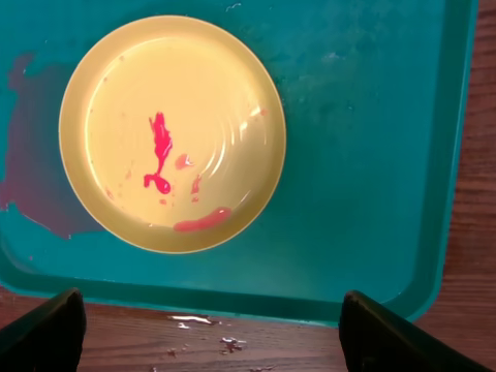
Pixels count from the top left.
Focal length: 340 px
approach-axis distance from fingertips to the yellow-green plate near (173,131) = 204 millimeters
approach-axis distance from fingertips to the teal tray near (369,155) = 173 millimeters
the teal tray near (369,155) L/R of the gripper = right
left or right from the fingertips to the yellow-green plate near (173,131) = left
